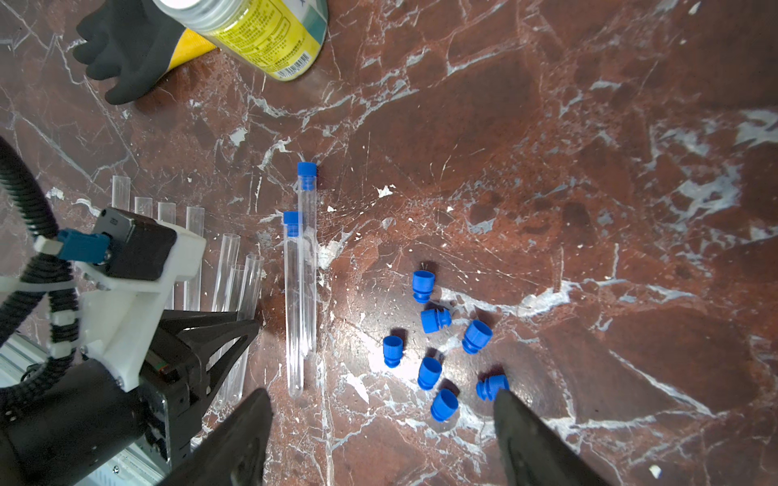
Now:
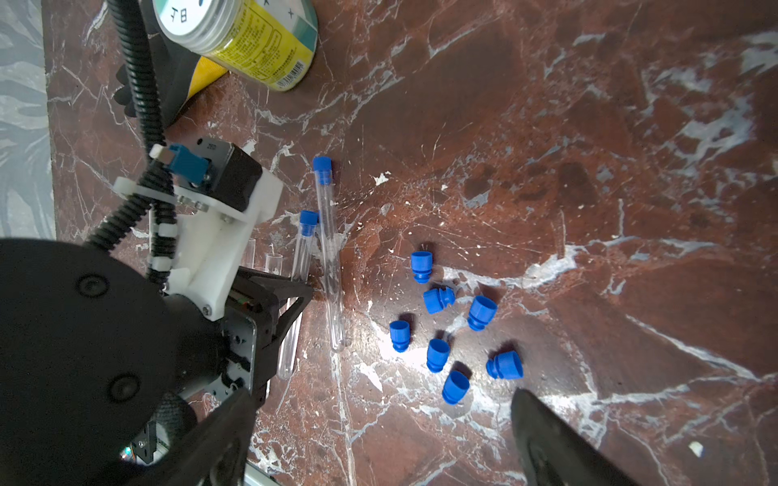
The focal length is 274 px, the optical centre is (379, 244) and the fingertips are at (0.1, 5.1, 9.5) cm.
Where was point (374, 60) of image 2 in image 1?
[388, 66]
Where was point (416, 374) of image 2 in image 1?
[405, 388]
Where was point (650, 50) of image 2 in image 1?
[660, 107]
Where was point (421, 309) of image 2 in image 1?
[416, 327]
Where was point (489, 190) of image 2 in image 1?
[495, 218]
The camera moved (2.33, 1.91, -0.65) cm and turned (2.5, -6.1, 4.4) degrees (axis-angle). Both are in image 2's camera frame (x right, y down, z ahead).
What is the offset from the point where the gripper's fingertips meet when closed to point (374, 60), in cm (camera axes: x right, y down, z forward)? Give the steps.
Same point in image 1: (388, 66)
Lens distortion: small
With the camera's turn undone = (388, 66) rotated by (-2.5, 6.1, -4.4) degrees = (404, 80)
Disparity in x = 404 - 374 = 30 px
Pixels from centre = 404 - 379 = 25 px
Depth = (focal length * move right - pixels from centre * move ahead) / disparity = (274 * 2.33 - 25 * (-0.65)) / 30 = (638.42 - (-16.25)) / 30 = 654.67 / 30 = 21.8 cm
Right of the camera ~ -0.4 cm
Down from the camera ~ -13.7 cm
From the fingertips = (right, down, depth) - fingertips = (-0.4, -13.7, 21.8) - (0.1, 5.1, 9.5) = (-0.5, -18.8, 12.3) cm
Between the fingers? no
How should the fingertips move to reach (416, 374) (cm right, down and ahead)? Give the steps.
Same point in image 1: (405, 388)
Lens distortion: small
With the camera's turn undone = (405, 388) rotated by (-2.5, 6.1, -4.4) degrees = (448, 403)
Disparity in x = 448 - 416 = 32 px
Pixels from centre = 448 - 379 = 69 px
Depth = (focal length * move right - pixels from centre * move ahead) / disparity = (274 * 2.33 - 69 * (-0.65)) / 32 = (638.42 - (-44.85)) / 32 = 683.27 / 32 = 21.4 cm
Right of the camera ~ 2.9 cm
Down from the camera ~ 9.4 cm
From the fingertips = (right, down, depth) - fingertips = (2.9, 9.4, 21.4) - (0.1, 5.1, 9.5) = (2.8, 4.3, 11.9) cm
Between the fingers? no
